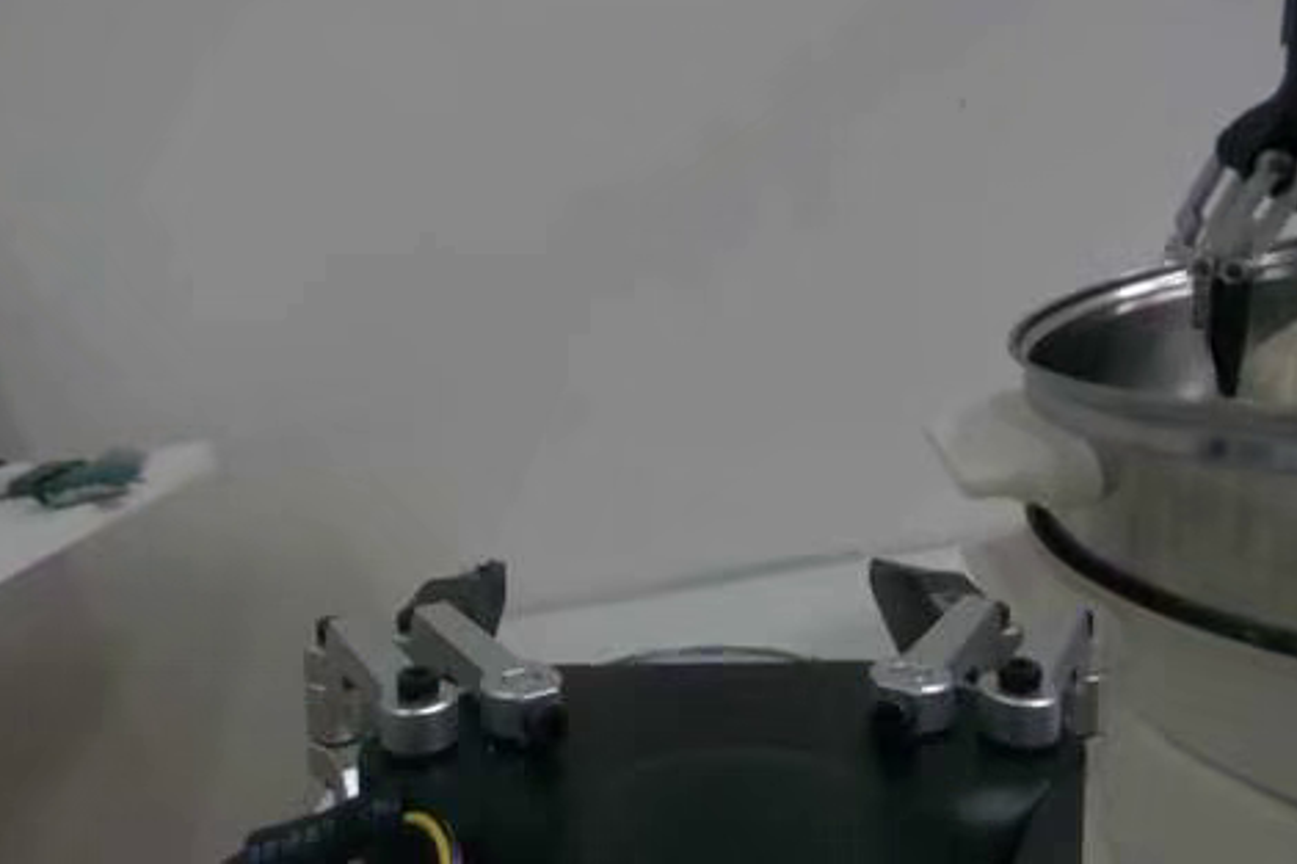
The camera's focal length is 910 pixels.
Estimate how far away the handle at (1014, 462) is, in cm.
31.6
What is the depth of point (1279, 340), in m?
0.386
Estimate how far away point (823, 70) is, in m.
0.647
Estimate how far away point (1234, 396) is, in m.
0.397
